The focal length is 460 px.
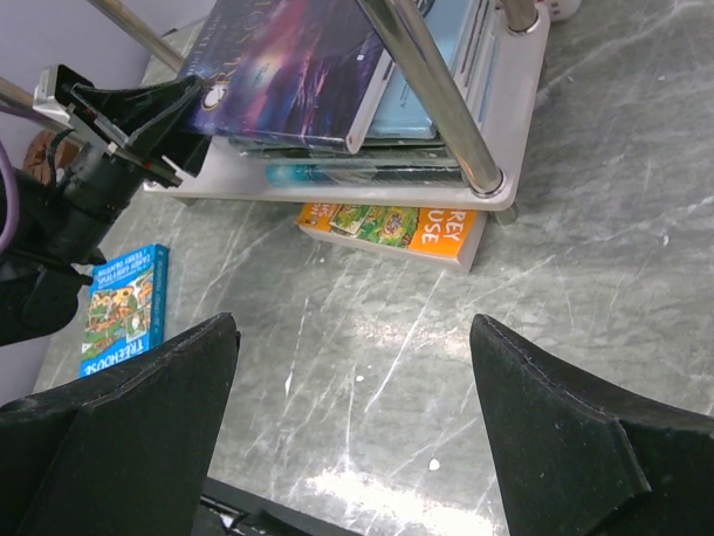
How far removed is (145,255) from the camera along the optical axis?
65.5cm

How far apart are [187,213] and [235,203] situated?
0.314 ft

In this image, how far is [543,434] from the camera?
0.086 metres

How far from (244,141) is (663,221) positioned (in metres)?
0.363

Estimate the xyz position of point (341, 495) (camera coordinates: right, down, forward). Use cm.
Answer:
(-1.5, 21.2, 42.6)

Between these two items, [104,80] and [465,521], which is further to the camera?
[104,80]

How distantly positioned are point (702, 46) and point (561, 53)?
0.386ft

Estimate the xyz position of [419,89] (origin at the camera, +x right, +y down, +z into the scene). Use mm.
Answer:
(37, -105, 268)

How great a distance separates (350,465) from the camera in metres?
0.430

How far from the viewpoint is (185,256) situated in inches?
25.53

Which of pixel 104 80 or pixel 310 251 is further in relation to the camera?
pixel 104 80

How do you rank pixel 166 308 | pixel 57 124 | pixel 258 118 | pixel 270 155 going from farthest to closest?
1. pixel 166 308
2. pixel 57 124
3. pixel 270 155
4. pixel 258 118

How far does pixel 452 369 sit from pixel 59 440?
1.225 feet

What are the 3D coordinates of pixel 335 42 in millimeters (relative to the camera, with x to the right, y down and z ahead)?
(-16, -170, 347)

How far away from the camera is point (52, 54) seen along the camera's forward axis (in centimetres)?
78.4

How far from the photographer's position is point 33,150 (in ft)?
2.440

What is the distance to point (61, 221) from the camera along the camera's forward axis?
1.315 feet

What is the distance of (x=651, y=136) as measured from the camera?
15.16 inches

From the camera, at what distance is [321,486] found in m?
0.439

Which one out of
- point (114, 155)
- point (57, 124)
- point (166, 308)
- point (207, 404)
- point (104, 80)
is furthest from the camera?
point (104, 80)

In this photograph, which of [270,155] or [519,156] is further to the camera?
[270,155]

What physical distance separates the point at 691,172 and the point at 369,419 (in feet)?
1.143

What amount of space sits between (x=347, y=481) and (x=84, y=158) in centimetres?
37.1
